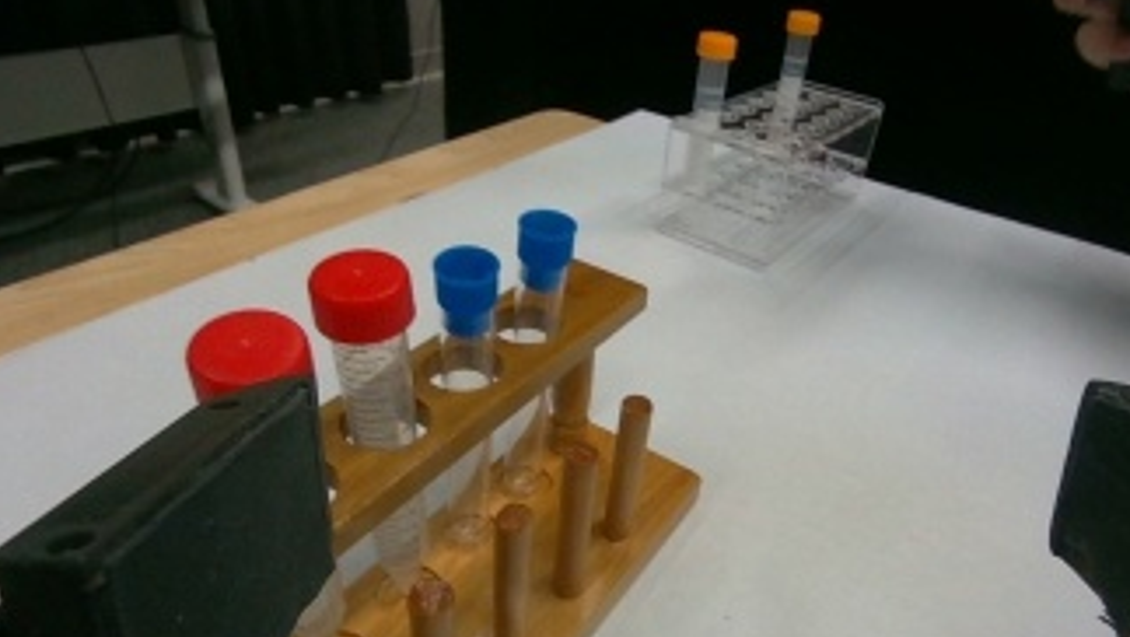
If the red cap at column 358, row 281 were nudged slightly rightward in the image, would it get farther sideways from the orange cap at column 715, row 40?
No.
As the camera sees it, on which side, left or right, is the orange cap at column 715, row 40 free to be touched without a sideways swipe also catching the red cap at column 358, row 281?
Right.
